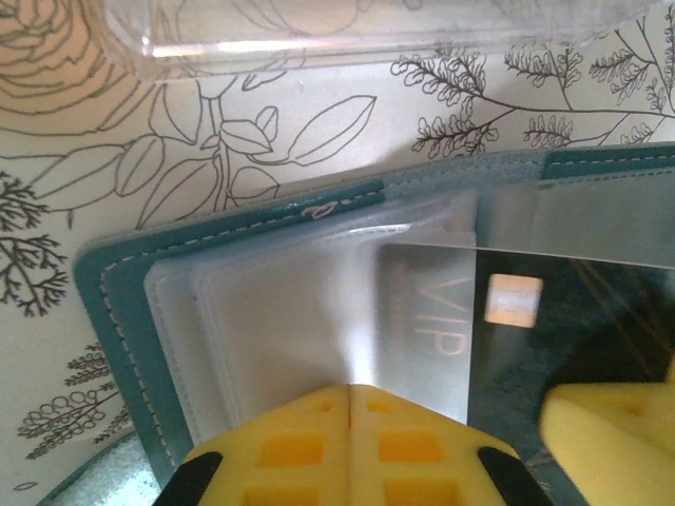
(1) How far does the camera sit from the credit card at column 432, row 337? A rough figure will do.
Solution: 0.10 meters.
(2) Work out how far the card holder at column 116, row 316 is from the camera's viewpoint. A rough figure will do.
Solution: 0.07 meters.
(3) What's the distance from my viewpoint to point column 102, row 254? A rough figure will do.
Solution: 0.07 meters.
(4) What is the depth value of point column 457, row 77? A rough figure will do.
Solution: 0.09 meters.
